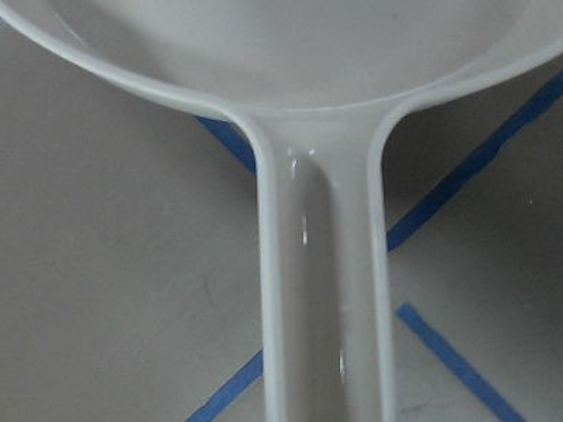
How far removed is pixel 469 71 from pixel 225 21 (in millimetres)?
84

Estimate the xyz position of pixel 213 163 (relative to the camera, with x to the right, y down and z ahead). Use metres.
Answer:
(-0.037, -0.026, 0.357)

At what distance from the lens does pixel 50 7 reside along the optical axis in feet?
0.684

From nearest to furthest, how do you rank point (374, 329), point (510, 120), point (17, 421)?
point (374, 329) < point (510, 120) < point (17, 421)

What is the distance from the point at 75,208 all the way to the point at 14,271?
2.00 inches

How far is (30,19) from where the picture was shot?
0.593 feet

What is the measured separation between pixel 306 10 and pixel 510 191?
0.568 ft

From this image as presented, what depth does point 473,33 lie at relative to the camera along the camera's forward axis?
0.223m

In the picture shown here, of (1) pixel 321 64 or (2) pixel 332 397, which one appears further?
(1) pixel 321 64

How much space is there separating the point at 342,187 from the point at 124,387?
254mm

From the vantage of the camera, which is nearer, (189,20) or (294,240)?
(294,240)

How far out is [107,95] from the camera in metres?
0.360

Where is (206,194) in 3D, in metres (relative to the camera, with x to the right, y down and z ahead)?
(-0.041, -0.009, 0.358)

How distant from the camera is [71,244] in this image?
364 millimetres

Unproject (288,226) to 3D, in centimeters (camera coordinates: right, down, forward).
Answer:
(0.2, 0.4, 15.8)

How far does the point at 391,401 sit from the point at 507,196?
23.4 cm

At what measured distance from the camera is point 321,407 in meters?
0.145

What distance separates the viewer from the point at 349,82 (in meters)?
0.226

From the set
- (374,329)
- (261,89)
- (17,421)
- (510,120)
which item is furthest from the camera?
(17,421)

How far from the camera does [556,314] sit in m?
0.348

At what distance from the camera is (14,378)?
1.210 feet

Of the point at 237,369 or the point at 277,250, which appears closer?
the point at 277,250

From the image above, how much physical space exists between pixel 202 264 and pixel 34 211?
99 mm
